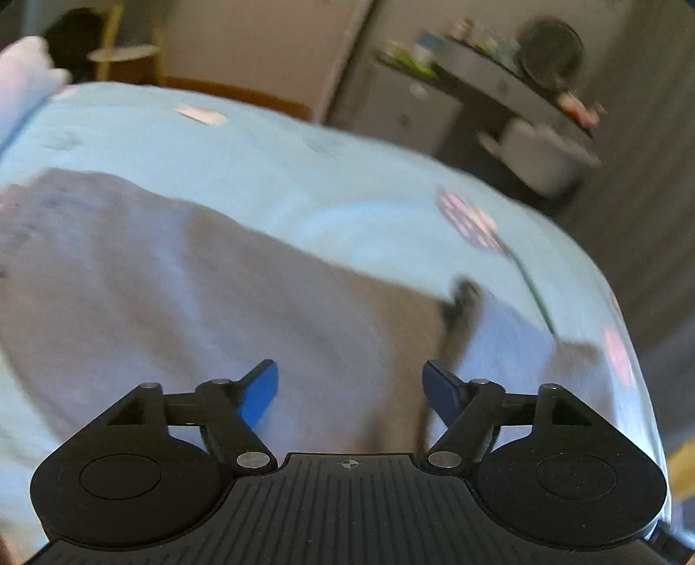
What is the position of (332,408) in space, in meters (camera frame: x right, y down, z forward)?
(-0.012, 0.080, 0.210)

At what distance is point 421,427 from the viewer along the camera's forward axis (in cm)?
22.2

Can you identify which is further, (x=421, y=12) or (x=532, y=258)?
(x=421, y=12)

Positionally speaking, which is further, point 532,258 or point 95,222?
point 532,258

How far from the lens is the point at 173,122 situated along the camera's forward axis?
1.187 feet

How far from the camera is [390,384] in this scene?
0.230 m

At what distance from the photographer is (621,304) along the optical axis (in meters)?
1.016

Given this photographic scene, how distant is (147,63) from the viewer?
1.187m

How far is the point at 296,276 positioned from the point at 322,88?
1485mm

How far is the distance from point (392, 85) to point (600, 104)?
1.226 metres

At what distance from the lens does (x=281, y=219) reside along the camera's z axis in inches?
12.50

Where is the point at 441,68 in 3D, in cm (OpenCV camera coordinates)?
(42.6, -103.8, 125.3)

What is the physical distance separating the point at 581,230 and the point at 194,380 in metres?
1.703

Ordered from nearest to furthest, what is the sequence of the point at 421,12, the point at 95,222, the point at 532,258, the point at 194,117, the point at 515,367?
the point at 95,222 → the point at 515,367 → the point at 194,117 → the point at 532,258 → the point at 421,12

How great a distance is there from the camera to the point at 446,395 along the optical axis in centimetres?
11.4

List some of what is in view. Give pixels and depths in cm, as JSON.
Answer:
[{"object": "pants", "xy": [173, 296], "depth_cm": 19.3}]

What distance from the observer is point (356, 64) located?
1.230 metres

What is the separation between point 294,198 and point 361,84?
1.211 metres
